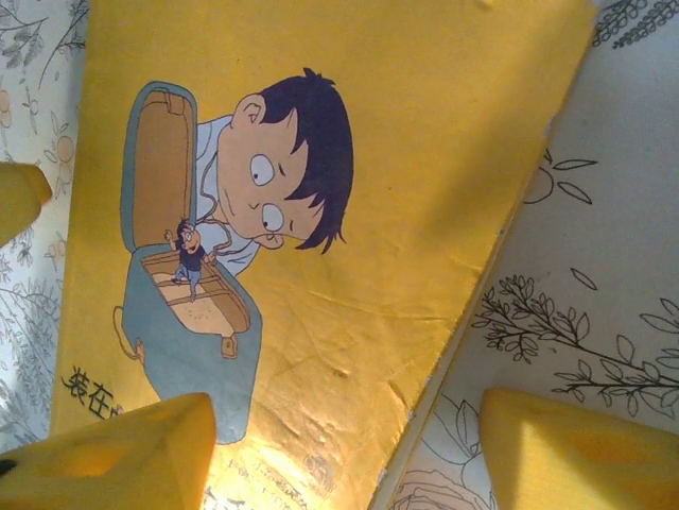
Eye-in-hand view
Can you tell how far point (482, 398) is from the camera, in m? 0.09 m
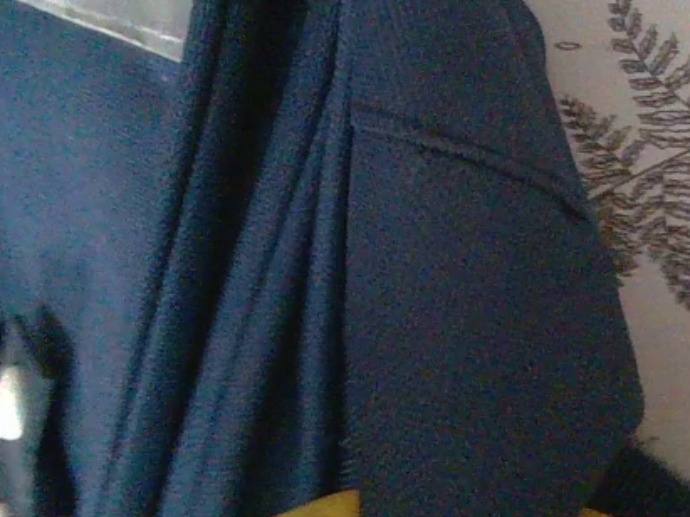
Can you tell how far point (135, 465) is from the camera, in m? 0.10 m
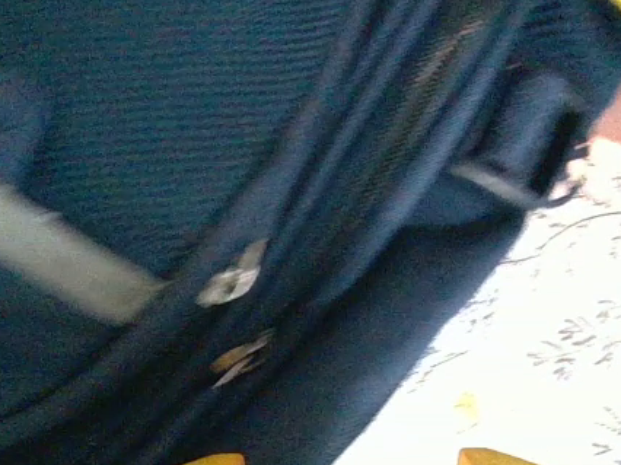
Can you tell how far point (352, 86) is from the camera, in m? 0.12 m
